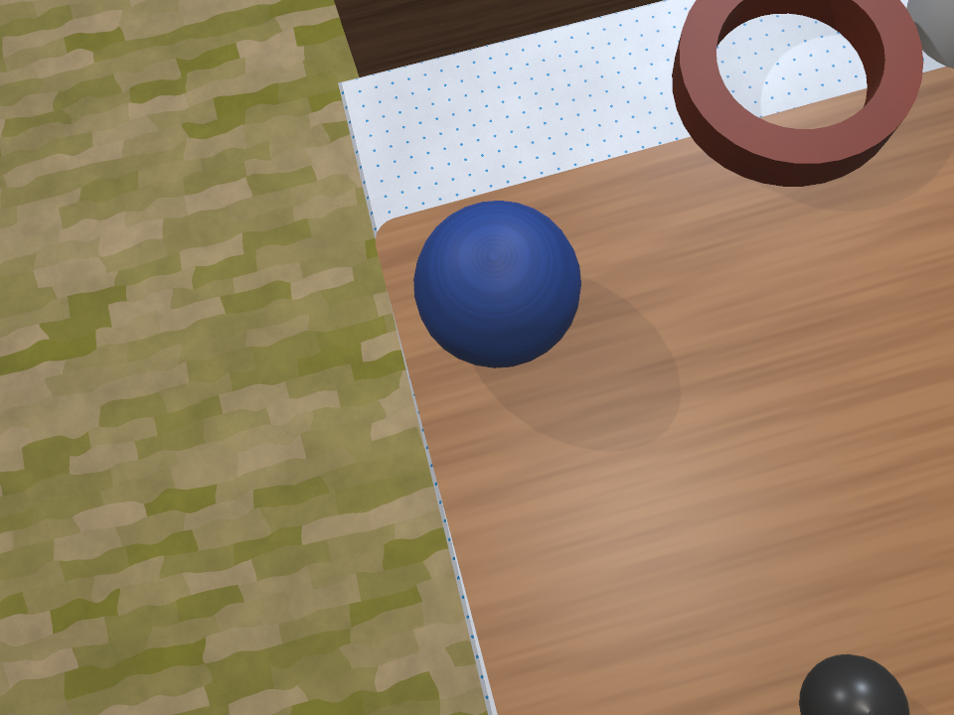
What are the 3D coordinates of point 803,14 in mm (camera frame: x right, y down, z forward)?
(161, -169, 462)

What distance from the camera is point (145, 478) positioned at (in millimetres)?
1317

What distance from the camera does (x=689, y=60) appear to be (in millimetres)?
434

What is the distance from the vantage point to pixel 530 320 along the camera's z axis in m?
0.371

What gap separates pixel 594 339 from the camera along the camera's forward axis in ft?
1.404

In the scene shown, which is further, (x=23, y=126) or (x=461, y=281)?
(x=23, y=126)

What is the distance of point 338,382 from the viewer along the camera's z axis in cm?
133.6

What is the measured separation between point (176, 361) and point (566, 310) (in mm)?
1085

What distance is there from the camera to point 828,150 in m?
0.419

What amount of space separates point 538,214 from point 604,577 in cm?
15.6

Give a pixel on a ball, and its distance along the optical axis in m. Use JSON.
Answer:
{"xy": [497, 284], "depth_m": 0.364}

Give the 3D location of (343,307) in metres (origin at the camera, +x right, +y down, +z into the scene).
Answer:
(-0.194, -0.073, 1.364)

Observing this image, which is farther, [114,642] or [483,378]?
[114,642]

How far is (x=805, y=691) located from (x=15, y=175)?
1.432 m

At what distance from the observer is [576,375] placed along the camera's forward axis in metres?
0.424

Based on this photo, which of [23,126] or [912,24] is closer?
[912,24]

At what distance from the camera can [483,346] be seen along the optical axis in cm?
37.7

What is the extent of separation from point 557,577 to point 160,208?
3.887 ft
